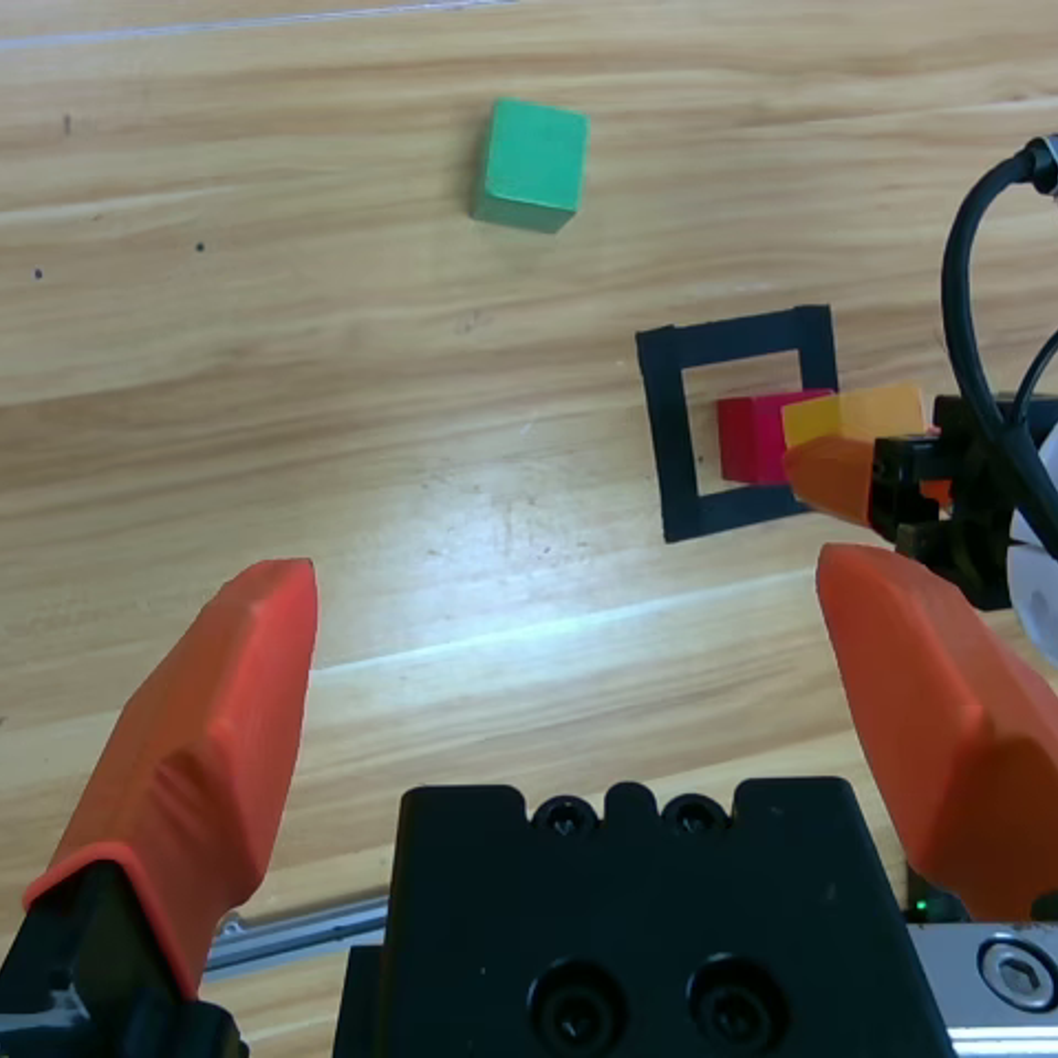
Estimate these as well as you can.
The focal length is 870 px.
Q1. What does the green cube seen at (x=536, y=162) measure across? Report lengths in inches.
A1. roughly 1.7 in

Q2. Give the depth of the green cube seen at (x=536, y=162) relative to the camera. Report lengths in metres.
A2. 0.356 m or so.

